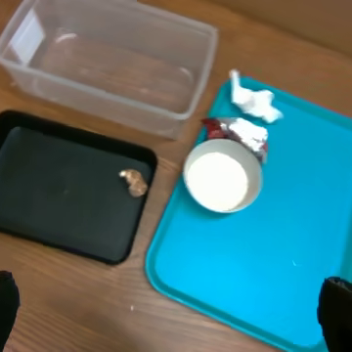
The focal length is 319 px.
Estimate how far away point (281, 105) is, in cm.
59.1
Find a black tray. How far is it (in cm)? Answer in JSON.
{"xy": [51, 186], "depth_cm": 50.4}
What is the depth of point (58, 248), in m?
0.469
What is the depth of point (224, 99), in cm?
58.3
